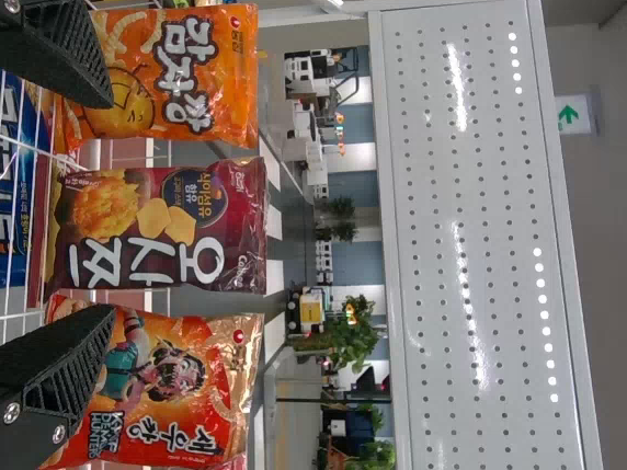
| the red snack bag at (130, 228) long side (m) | 0.221 |
